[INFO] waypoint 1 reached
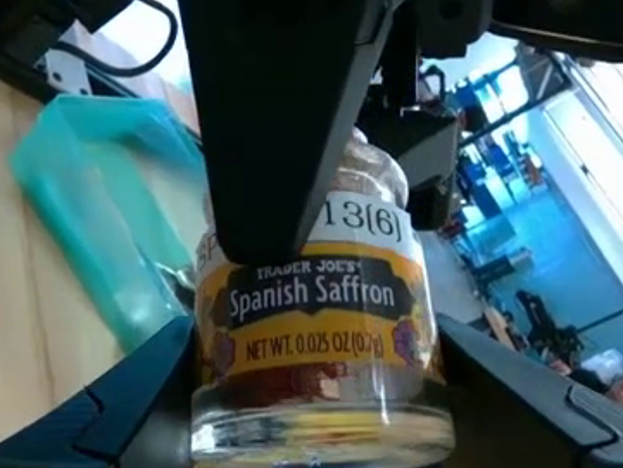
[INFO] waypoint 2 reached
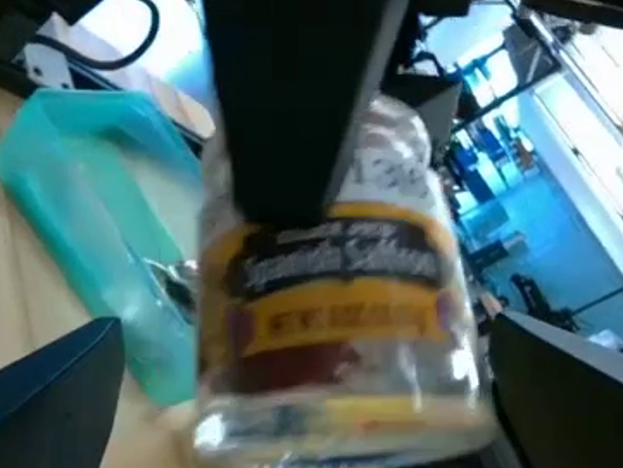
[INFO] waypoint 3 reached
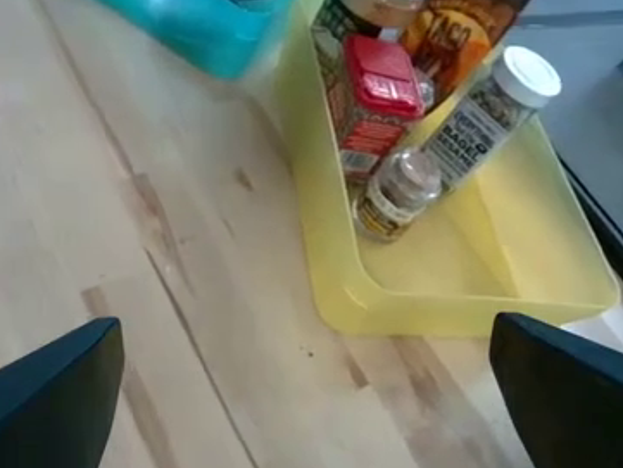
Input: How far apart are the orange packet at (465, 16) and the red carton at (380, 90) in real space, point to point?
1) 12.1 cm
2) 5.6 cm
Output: 1
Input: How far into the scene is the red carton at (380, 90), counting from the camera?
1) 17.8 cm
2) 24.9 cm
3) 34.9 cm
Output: 3
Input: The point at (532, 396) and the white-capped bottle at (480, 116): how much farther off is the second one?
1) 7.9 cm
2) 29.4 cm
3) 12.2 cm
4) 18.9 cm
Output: 2
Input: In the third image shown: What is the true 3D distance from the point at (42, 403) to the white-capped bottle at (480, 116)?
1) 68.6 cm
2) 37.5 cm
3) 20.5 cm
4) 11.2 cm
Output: 2
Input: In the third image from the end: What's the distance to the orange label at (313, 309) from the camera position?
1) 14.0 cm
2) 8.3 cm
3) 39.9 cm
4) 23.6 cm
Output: 2
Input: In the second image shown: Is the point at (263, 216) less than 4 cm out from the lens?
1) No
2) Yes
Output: 1
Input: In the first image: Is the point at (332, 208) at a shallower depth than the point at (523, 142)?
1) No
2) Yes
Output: 2
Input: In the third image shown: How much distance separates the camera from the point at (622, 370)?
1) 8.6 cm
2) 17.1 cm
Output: 1
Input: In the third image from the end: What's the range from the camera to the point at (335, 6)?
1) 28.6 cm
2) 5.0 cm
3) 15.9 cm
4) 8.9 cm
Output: 4
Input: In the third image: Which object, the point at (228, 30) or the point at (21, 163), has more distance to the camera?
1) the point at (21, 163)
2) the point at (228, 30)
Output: 2
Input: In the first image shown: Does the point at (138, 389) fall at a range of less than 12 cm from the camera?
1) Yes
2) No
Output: 1
